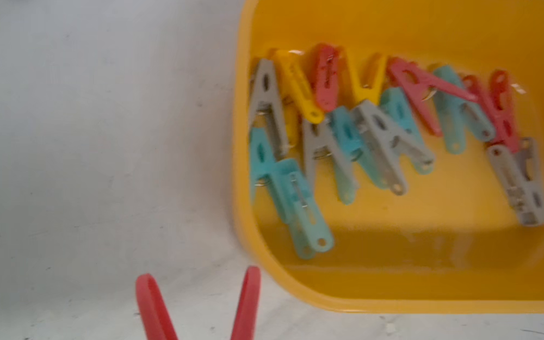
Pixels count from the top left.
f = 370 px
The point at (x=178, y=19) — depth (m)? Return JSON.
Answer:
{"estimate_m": 0.224}
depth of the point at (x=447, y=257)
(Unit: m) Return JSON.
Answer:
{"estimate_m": 0.255}
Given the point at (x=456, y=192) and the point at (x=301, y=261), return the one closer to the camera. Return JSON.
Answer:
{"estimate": "point at (x=301, y=261)"}
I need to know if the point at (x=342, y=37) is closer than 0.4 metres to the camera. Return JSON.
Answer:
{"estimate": true}
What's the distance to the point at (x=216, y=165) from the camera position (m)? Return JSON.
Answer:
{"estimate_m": 0.214}
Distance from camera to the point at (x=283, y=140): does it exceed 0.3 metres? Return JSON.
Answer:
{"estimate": false}
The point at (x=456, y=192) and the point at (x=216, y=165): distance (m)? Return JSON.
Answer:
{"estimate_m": 0.157}
